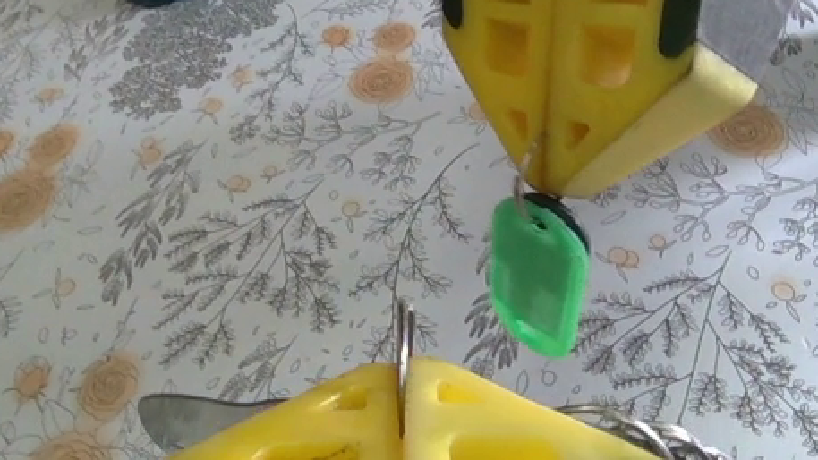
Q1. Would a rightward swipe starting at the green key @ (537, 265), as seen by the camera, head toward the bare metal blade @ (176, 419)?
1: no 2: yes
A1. 1: no

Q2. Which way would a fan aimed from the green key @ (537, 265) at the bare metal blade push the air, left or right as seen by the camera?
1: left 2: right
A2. 1: left

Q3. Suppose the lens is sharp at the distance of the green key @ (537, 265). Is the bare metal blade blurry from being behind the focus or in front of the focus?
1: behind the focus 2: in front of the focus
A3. 1: behind the focus

